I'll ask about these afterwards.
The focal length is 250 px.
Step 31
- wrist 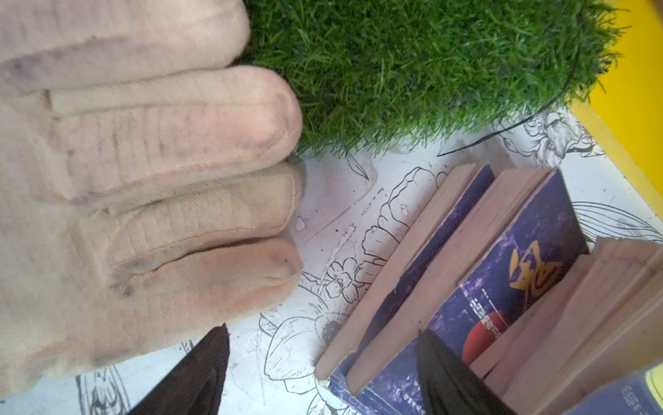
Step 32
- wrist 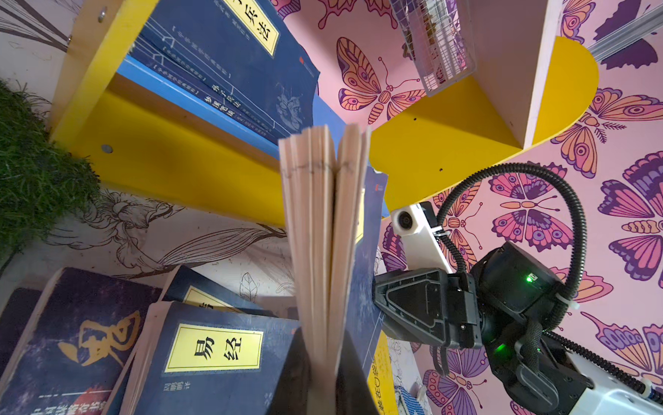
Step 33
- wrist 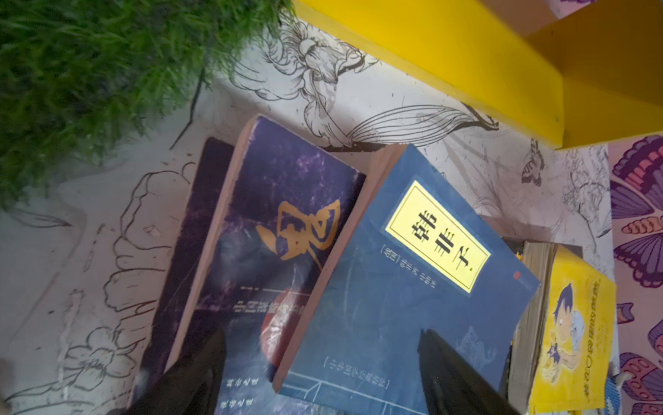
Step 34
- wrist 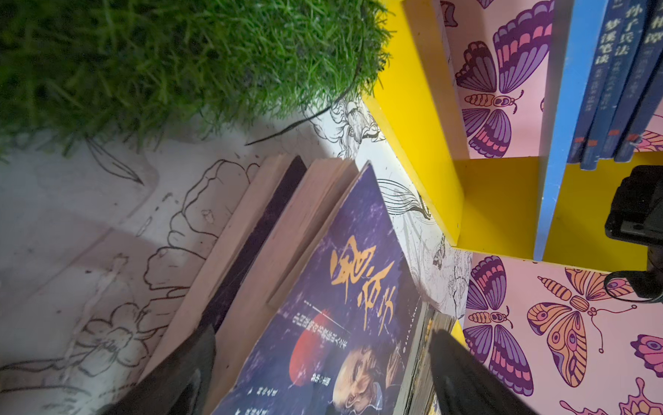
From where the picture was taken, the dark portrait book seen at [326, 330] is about 14.3 cm away.
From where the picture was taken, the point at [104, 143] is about 8.6 cm away.
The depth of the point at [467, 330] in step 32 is 23.9 cm.
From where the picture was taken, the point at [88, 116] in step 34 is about 6.7 cm away.
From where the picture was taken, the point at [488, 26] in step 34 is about 43.7 cm away.
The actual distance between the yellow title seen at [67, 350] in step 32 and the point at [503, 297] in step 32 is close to 37.6 cm.
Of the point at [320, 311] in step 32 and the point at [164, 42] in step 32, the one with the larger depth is the point at [164, 42] in step 32.
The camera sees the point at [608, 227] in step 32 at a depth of 61.7 cm.
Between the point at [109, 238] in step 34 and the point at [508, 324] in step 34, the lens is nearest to the point at [109, 238] in step 34.
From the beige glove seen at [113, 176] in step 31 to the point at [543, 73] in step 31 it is 20.3 cm.
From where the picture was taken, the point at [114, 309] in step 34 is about 9.2 cm away.
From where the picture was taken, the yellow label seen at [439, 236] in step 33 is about 15.5 cm away.
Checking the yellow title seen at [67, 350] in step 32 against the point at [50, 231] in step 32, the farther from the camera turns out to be the point at [50, 231] in step 32.
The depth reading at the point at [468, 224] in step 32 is 77.3 cm.
